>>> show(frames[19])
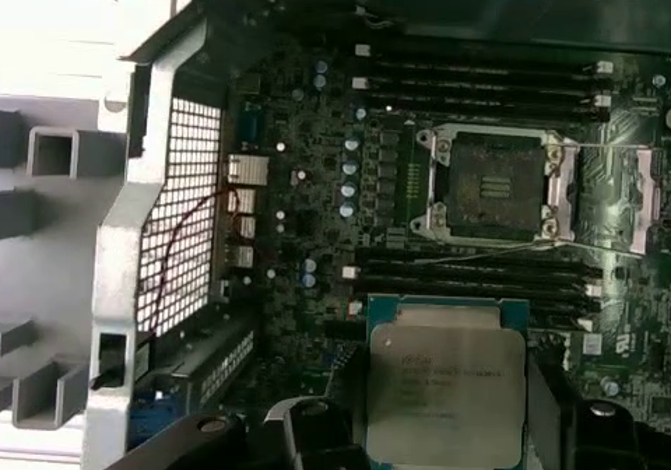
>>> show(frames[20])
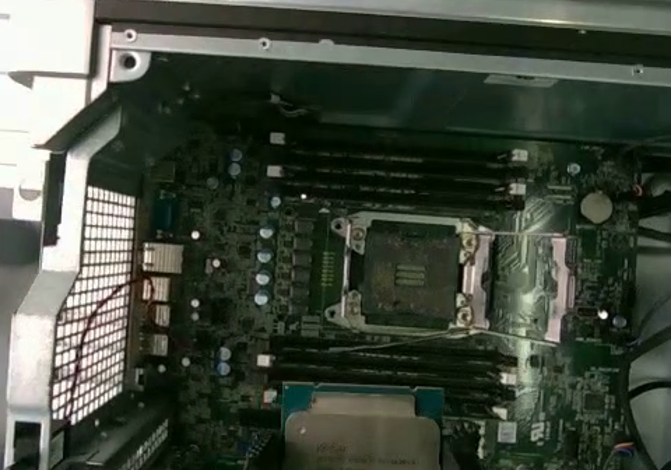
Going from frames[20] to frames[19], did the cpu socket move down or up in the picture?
up
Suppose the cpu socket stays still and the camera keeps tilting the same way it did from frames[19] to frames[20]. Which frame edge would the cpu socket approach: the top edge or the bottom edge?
the bottom edge
